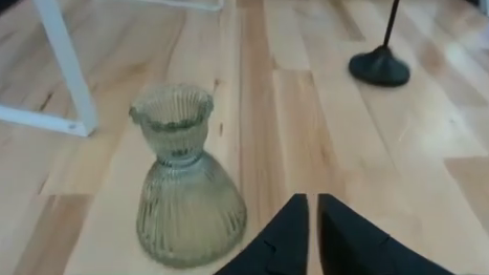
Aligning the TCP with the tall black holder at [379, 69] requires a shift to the right.
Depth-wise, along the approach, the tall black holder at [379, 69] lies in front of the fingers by 27 cm.
